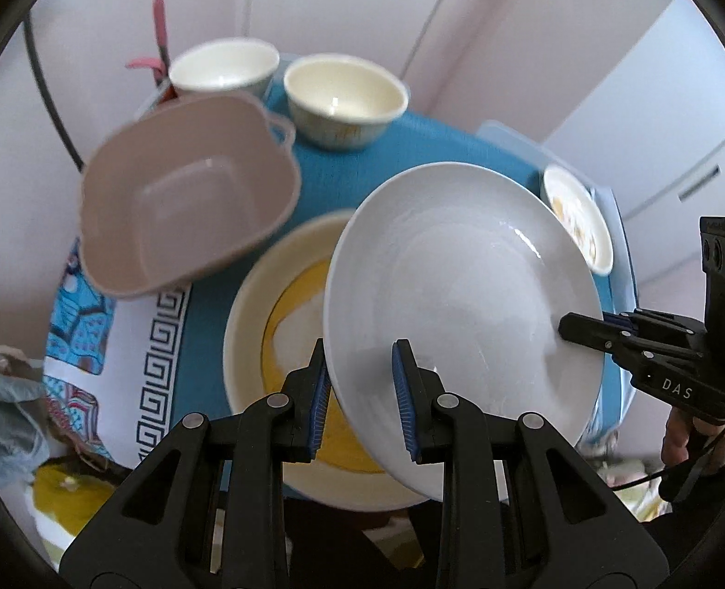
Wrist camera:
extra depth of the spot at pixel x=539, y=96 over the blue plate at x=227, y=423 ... Not in the image.
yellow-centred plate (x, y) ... x=271, y=325
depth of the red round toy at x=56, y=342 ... Red round toy not found.
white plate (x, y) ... x=456, y=293
